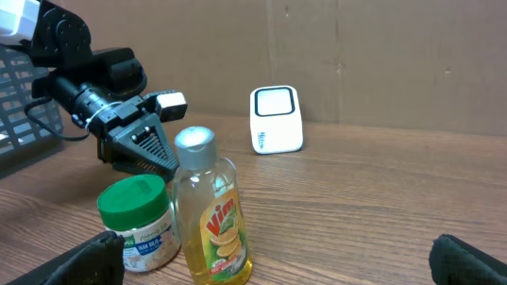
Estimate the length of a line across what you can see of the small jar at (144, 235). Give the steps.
True size ≈ 10.1 cm
Edge pixels: (125, 178), (155, 268)
Size in the image = √((155 − 125)² + (268 − 178)²) = 95 px
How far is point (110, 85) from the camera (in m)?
0.426
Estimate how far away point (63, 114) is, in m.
0.847
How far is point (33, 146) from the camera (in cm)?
57.4
